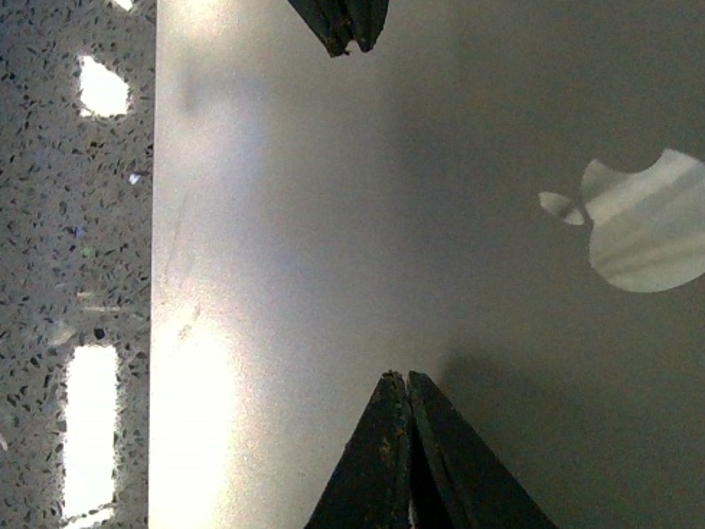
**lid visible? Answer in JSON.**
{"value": true}

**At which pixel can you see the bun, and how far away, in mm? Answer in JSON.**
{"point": null, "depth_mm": null}

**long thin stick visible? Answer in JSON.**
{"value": false}

